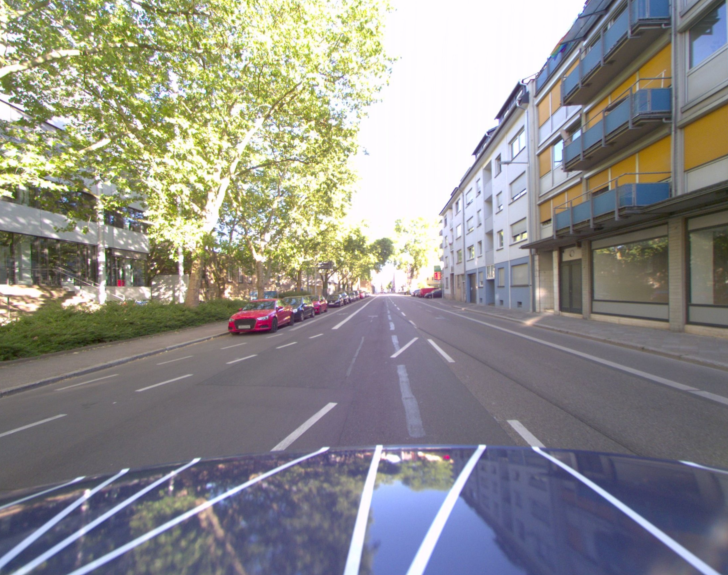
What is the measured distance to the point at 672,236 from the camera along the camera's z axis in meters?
8.61

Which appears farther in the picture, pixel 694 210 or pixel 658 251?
pixel 658 251

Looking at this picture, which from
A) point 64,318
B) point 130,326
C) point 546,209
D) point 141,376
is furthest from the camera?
point 546,209

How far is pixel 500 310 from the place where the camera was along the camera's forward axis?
806 inches

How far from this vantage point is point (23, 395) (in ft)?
19.5

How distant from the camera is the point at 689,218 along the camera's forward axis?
815 cm

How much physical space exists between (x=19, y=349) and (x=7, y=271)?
1406 centimetres

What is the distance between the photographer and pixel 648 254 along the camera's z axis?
12071 millimetres

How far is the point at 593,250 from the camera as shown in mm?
12137

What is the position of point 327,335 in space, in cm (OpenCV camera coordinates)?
(-135, 187, 1178)

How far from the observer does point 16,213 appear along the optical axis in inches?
755

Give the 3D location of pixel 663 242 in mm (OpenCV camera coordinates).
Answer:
(9716, -1452, 9337)

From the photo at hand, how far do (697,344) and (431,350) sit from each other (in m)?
6.91

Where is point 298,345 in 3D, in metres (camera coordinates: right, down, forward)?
(-2.02, 1.87, 9.79)

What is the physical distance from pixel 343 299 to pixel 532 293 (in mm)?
20952

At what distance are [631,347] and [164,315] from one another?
1658 centimetres

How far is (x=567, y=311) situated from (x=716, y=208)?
734 cm

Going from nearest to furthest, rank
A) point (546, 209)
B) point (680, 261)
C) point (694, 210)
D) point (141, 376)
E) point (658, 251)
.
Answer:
point (141, 376)
point (694, 210)
point (680, 261)
point (658, 251)
point (546, 209)

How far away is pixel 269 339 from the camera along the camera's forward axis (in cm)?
1184

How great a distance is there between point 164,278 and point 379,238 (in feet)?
109

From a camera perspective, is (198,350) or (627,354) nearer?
(627,354)

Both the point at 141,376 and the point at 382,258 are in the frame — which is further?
the point at 382,258

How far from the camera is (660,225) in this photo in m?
9.04
